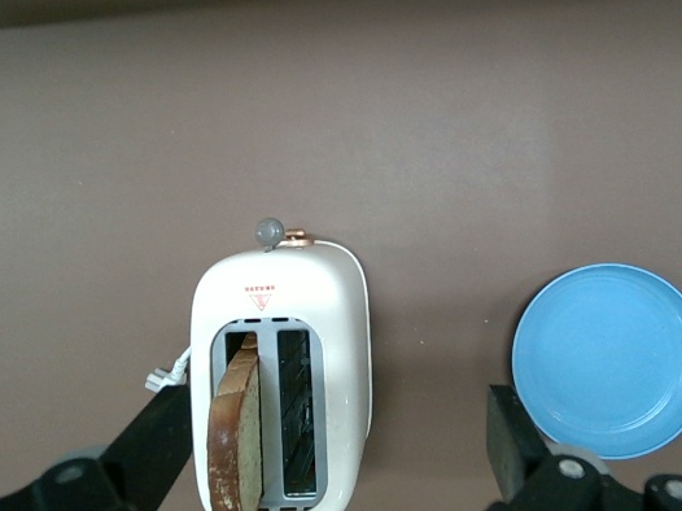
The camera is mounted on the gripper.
Expressed in the hand's own frame, the displacement to the bread slice at pixel (234,429) is 3 inches left, 4 inches down and 6 inches forward.
Compared with the fingertips, the white toaster at pixel (297,293) sits off to the side by 2 inches left.
The camera is separated from the white toaster at pixel (297,293) by 15 inches.
